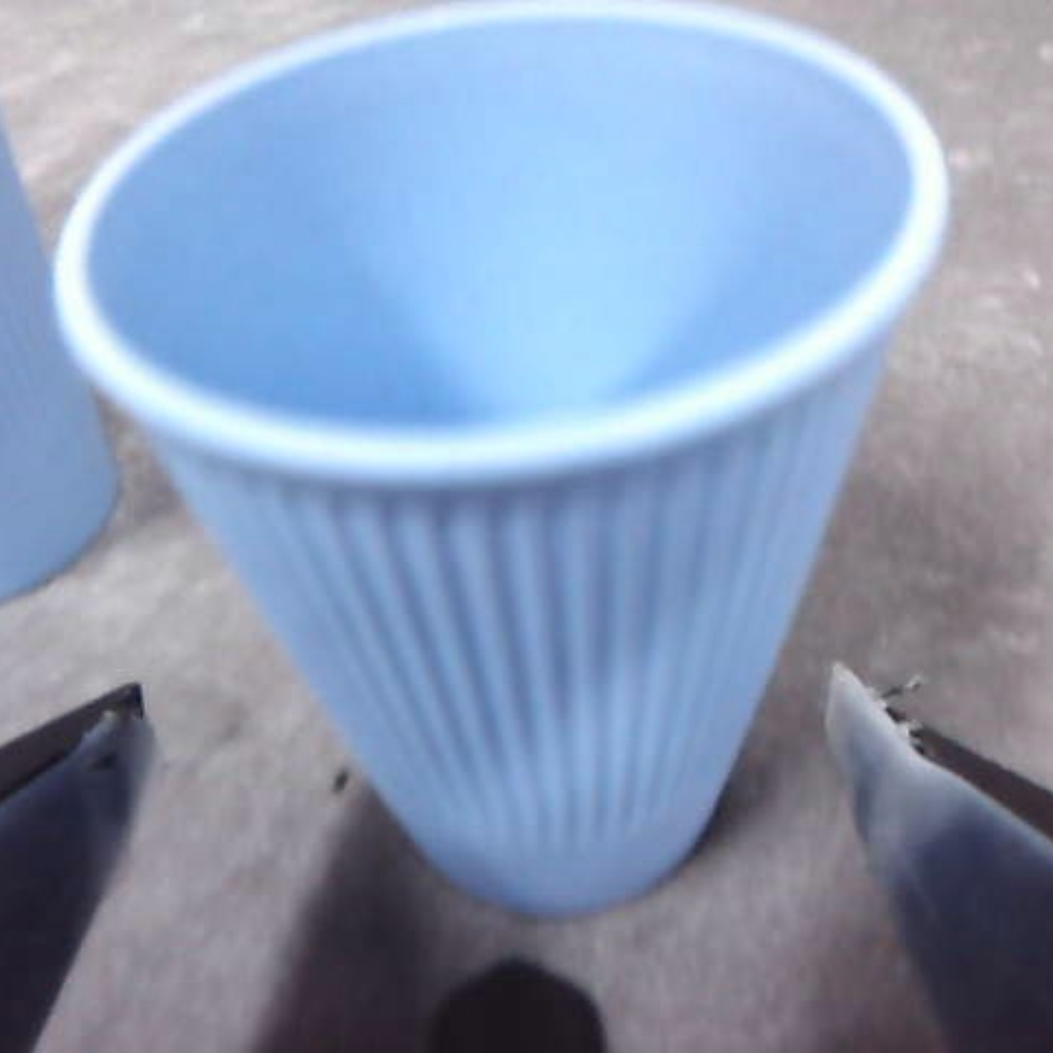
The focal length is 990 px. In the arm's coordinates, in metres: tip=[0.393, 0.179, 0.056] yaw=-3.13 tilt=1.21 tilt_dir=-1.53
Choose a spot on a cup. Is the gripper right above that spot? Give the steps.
Cup: pixel (540, 494)
Going straight down, the gripper lands at: (514, 856)
Offset right in the image ≈ 0.007 m
Offset up in the image ≈ -0.026 m, ignoring height (the point only appears above the landing spot because of the viewpoint)
Image right, in the arm's axes = (cos(yaw), sin(yaw)) = (cos(-3.13), sin(-3.13)) = (-1.000, -0.012)
Image up, in the arm's axes = (-sin(yaw), cos(yaw)) = (0.012, -1.000)
Move = offset right × image right + offset up × image up = 0.007 × (-1.000, -0.012) + (-0.026) × (0.012, -1.000) = (-0.007, 0.026) m
Goal = tip + move = (0.393, 0.179) + (-0.007, 0.026) = (0.386, 0.205) m
Distance to move = √((-0.007)² + 0.026²) = 0.027 m
Lined up (within 0.02 m)? 0.027 ≥ 0.02, so no
